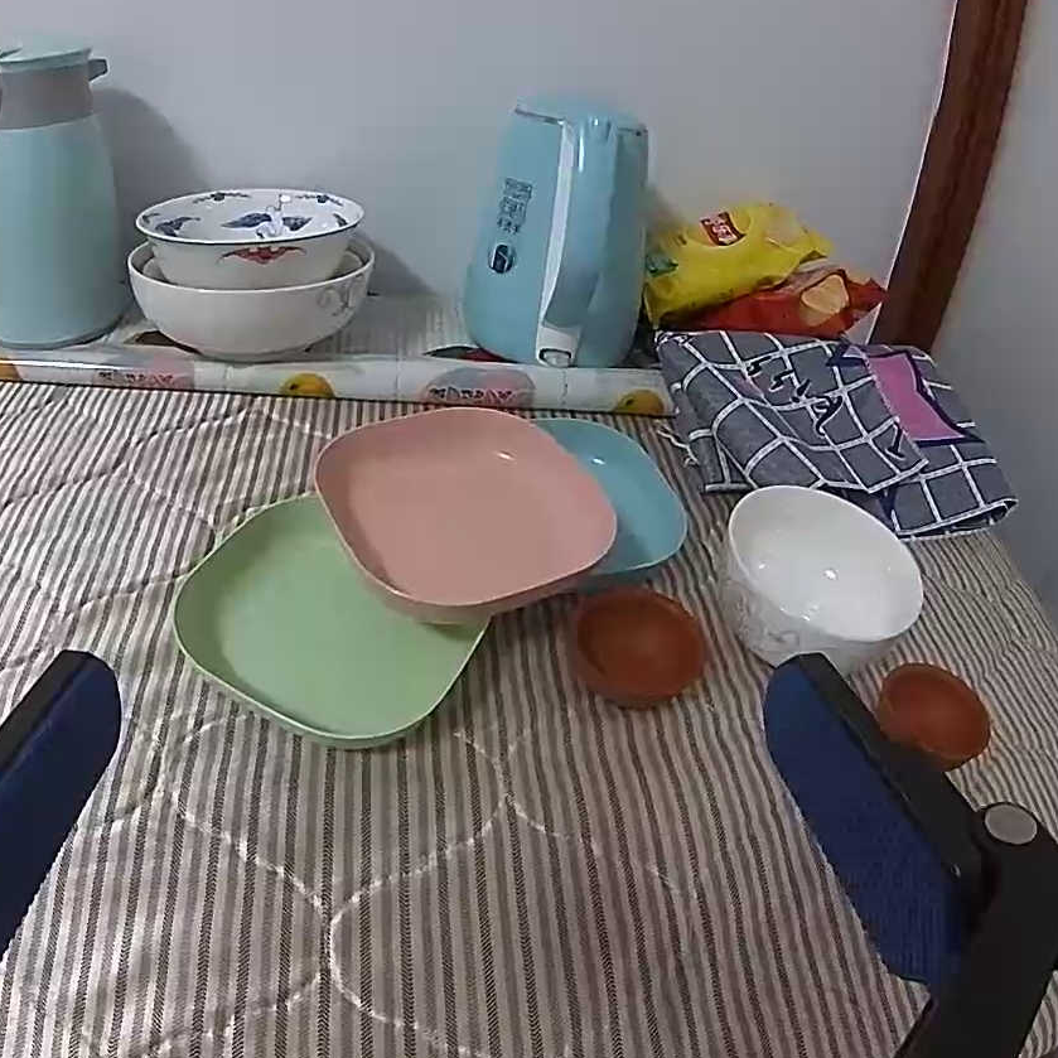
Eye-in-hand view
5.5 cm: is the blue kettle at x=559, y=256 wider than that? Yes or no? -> yes
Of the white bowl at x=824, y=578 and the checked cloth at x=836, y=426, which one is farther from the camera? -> the checked cloth
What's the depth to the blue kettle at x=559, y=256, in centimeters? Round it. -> 54 cm
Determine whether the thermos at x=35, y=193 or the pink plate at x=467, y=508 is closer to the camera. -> the pink plate
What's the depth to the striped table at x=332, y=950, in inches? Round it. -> 10 in
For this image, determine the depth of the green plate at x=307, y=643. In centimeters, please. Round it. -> 37 cm
